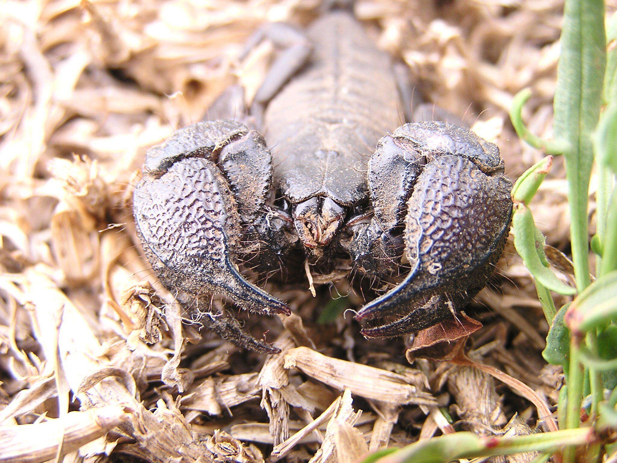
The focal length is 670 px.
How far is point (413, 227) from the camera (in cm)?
7.6
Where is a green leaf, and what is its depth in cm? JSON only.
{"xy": [534, 251], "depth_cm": 7.3}
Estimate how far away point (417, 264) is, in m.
0.075
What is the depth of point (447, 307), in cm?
7.9
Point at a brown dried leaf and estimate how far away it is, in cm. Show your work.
Pixel: (357, 378)
Edge pixels: (286, 355), (433, 401)
Apparent size = sqrt((433 - 286)^2 + (401 - 355)^2) = 154 px
Actual size ≈ 2.0 cm
Distance from the camera = focal length * actual size / apparent size = 670 * 2.0 / 154 = 8.7 cm
